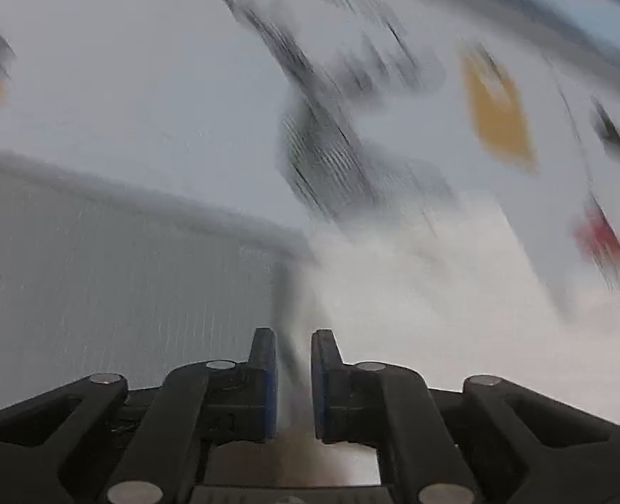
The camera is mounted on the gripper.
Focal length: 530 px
Q1. is the surface at x=616, y=63 closer than 1 meter to the camera
a) No
b) Yes
A1. b)

Q2. How far back from the lens is the surface at x=416, y=316?
a) 1.272 meters
b) 0.611 meters
c) 0.293 meters
d) 0.141 meters
A2. c)

Q3. The surface at x=140, y=475 — depth?
a) 0.066 meters
b) 0.034 meters
A3. a)

Q4. Say how far the surface at x=390, y=283 is from the surface at x=140, y=475.
a) 0.119 meters
b) 0.059 meters
c) 0.029 meters
d) 0.243 meters
A4. d)

Q5. Guess how far the surface at x=260, y=273 is from the lens.
a) 0.604 meters
b) 0.275 meters
A5. b)

Q6. Tell me how far into the scene the surface at x=39, y=220 sits, measured from the camera.
a) 0.091 meters
b) 0.150 meters
c) 0.245 meters
A6. c)

Q7. Along the viewing direction, how far away is the surface at x=479, y=260?
a) 0.160 meters
b) 0.077 meters
c) 0.332 meters
d) 0.689 meters
A7. c)

